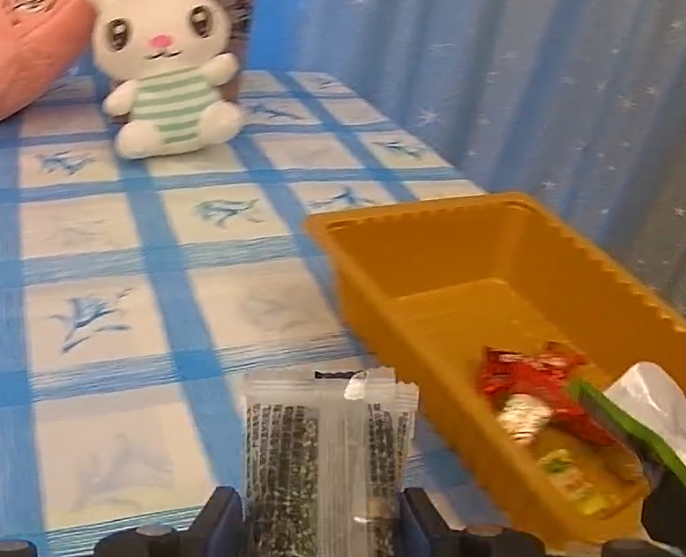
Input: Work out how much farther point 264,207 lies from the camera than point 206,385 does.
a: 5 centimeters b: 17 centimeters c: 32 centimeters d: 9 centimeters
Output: b
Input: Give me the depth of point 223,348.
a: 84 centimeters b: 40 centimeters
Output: b
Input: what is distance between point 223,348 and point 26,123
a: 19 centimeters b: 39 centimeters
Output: b
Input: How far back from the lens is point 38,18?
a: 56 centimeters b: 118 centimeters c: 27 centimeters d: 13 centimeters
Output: a
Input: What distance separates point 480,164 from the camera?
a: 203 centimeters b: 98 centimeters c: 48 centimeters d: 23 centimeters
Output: b
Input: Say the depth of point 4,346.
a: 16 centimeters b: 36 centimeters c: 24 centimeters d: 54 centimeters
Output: b
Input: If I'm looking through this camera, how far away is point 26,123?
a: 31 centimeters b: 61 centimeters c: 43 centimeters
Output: b
